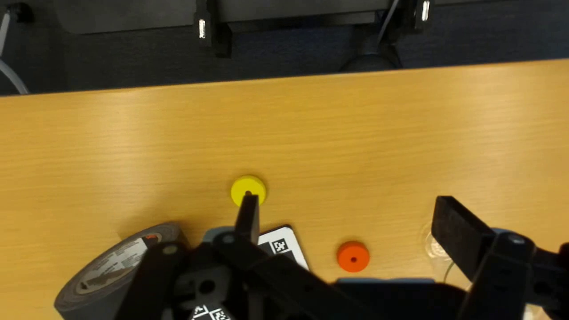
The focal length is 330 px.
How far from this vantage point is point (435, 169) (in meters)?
0.346

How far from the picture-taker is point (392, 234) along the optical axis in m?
0.370

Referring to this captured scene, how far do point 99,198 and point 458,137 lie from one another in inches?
15.31

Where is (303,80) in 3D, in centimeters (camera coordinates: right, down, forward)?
(1.7, -8.0, 31.9)

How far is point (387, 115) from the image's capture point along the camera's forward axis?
0.329 m

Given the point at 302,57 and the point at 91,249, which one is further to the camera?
the point at 302,57

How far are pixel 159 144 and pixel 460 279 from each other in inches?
14.84

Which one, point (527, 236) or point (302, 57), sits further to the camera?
point (302, 57)

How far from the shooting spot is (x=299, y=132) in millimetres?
335

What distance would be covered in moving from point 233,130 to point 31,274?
0.988ft

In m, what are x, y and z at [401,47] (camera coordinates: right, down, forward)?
(0.417, -0.416, 1.178)

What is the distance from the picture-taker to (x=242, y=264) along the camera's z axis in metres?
0.098

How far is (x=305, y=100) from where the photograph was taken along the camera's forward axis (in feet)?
1.068

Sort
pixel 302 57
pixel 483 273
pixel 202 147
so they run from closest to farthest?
pixel 483 273 → pixel 202 147 → pixel 302 57

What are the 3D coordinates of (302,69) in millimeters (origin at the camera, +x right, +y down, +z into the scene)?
(63, -345, 1210)

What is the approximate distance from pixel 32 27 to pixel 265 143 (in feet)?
4.372

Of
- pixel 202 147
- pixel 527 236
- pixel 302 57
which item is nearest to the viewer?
pixel 202 147

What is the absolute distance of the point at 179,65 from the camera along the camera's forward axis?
1.217 metres

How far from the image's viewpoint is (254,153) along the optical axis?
342mm

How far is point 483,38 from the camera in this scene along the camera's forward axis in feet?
3.823

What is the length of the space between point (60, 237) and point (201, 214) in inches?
6.50

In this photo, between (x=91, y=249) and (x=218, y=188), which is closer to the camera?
(x=218, y=188)

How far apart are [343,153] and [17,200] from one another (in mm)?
360
